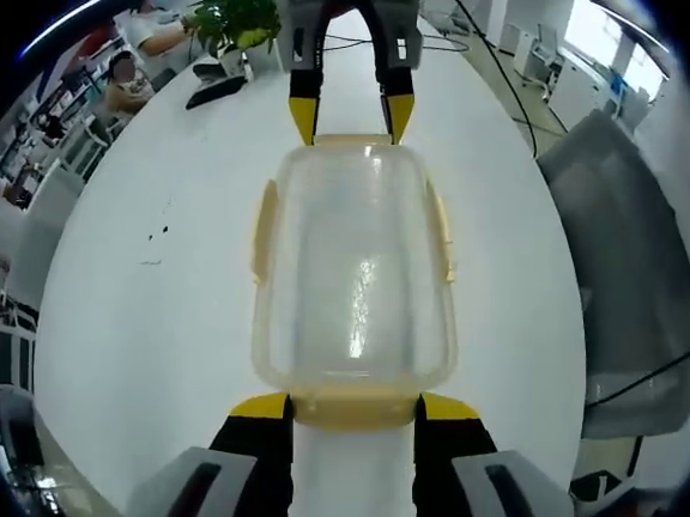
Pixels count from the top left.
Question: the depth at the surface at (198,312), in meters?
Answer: roughly 0.252 meters

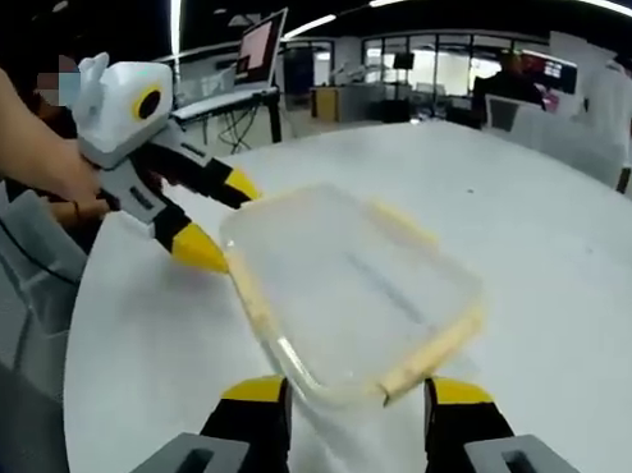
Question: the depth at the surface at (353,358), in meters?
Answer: roughly 0.142 meters

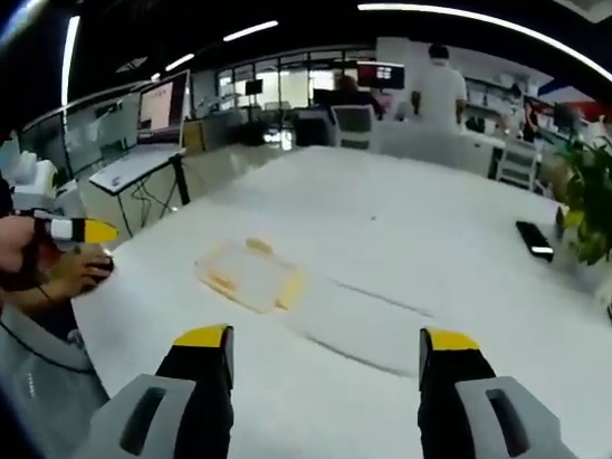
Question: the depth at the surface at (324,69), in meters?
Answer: roughly 4.692 meters

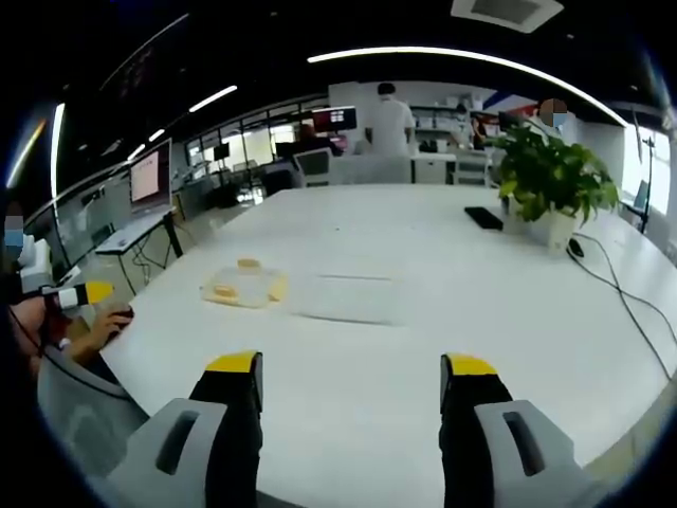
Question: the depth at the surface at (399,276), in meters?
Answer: roughly 0.399 meters

